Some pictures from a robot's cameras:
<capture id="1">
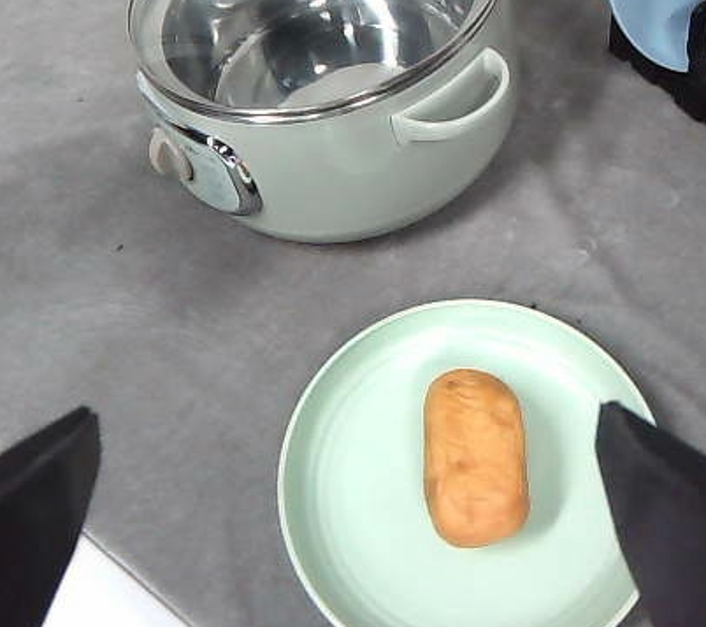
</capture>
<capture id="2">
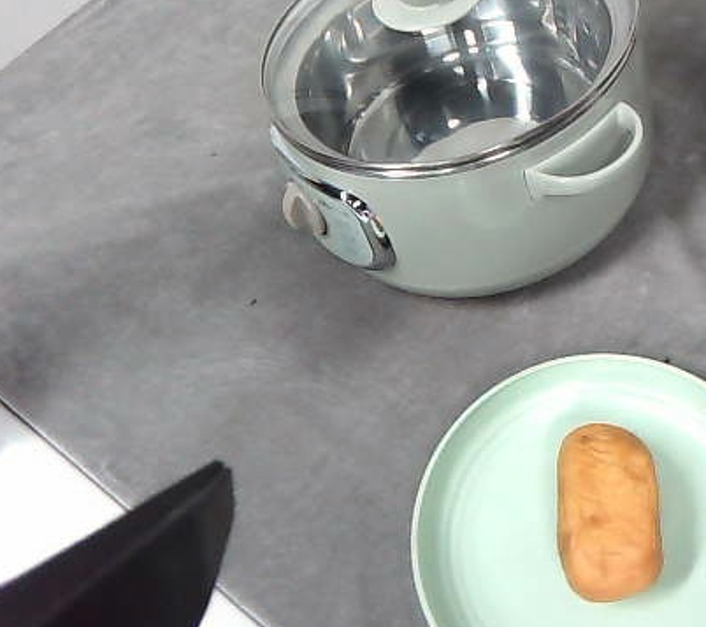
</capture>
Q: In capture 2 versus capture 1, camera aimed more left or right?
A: left
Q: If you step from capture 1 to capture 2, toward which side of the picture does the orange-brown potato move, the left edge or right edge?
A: right edge
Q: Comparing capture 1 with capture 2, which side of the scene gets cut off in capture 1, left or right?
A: left
